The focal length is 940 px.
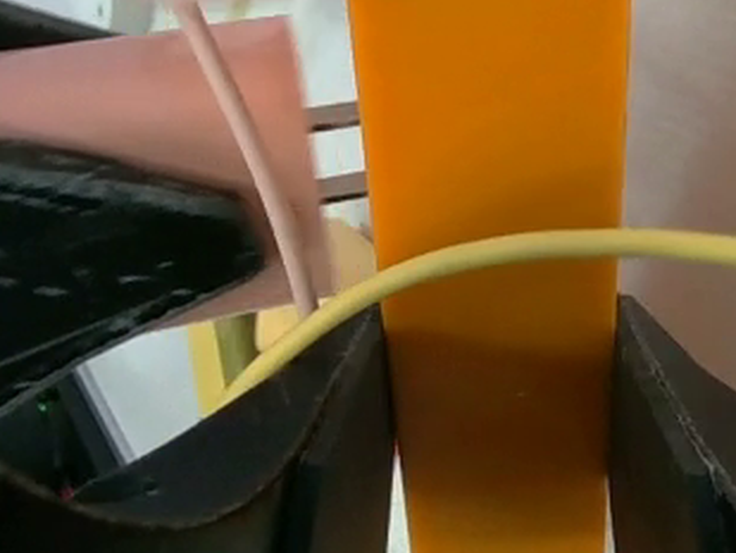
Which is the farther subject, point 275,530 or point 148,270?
point 148,270

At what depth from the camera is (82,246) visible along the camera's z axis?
0.408 feet

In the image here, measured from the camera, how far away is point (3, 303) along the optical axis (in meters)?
0.127

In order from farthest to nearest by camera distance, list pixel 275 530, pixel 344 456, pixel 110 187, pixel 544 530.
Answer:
1. pixel 544 530
2. pixel 110 187
3. pixel 344 456
4. pixel 275 530

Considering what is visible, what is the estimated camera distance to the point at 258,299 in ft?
0.456

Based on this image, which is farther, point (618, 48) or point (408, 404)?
point (408, 404)

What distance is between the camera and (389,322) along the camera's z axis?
12.6 centimetres

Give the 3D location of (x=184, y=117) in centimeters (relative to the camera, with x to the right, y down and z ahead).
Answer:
(-2.4, -2.1, 12.7)

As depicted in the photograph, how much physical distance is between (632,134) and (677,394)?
87mm

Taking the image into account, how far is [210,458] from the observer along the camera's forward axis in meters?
0.087

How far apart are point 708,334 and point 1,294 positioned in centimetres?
11.3

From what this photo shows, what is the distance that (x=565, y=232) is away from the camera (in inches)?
4.40

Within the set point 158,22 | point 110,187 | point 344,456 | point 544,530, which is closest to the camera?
point 344,456

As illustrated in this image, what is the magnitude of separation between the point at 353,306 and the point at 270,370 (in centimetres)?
1.3

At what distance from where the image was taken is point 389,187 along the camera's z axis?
114 mm

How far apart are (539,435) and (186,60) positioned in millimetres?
72

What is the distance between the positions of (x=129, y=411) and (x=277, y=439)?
0.402 meters

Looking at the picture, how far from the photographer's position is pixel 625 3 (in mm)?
97

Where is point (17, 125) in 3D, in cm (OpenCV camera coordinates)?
(-4.4, -2.0, 12.6)

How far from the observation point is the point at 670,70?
162 mm

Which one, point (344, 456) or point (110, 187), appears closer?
point (344, 456)

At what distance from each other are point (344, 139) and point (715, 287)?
4.99 inches

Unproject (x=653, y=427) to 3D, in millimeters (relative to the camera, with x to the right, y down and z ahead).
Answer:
(28, 15, 89)
